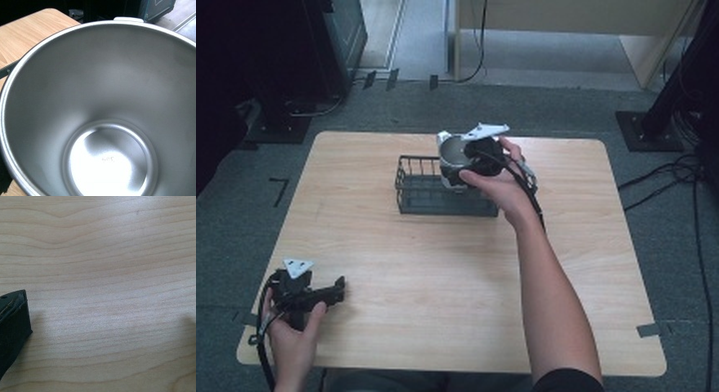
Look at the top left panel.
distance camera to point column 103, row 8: 1.298 m
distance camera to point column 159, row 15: 1.595 m
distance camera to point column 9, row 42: 0.375 m
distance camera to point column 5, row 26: 0.410 m
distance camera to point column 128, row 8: 1.212 m
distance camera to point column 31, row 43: 0.374 m
